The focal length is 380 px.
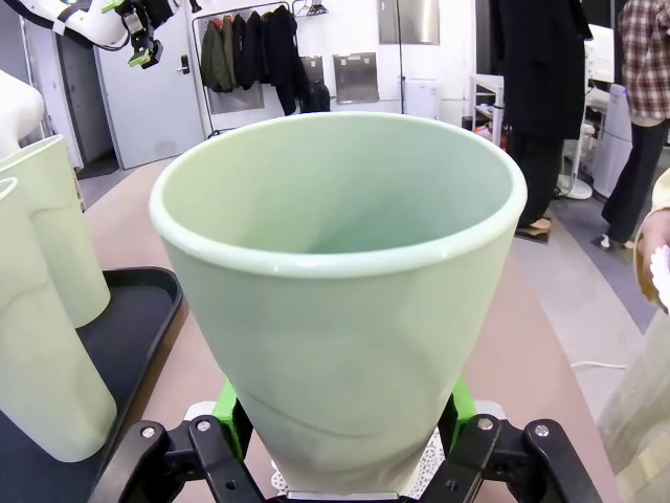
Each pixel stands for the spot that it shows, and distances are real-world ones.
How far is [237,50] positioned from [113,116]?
1682 millimetres

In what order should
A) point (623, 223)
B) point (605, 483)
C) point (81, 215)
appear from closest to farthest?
point (605, 483)
point (81, 215)
point (623, 223)

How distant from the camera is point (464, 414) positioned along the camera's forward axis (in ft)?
0.341

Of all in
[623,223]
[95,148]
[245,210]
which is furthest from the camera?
[95,148]

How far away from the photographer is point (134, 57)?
42.4 cm

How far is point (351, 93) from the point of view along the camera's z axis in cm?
358.8

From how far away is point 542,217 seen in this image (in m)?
2.024

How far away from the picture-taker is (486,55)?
3.288 meters

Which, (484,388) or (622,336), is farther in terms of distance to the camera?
(622,336)

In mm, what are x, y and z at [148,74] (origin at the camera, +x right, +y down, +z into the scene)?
(-2014, -2010, 3334)

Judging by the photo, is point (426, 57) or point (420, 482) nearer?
point (420, 482)

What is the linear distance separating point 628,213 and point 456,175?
218.2cm

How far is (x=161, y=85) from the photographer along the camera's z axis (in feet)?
11.209

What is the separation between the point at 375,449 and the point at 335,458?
1.1 cm

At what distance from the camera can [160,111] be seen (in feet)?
11.741

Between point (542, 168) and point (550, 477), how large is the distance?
2016 mm

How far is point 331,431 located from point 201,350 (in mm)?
203

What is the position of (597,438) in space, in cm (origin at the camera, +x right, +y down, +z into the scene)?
(15.0, 10.1, 16.6)

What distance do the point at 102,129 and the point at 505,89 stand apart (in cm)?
516.2

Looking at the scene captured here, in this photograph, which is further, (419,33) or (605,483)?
(419,33)

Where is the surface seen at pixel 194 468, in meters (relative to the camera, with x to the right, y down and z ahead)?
(-0.041, 0.058, 0.092)

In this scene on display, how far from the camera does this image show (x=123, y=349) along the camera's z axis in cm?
26.0

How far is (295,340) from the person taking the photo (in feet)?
0.208
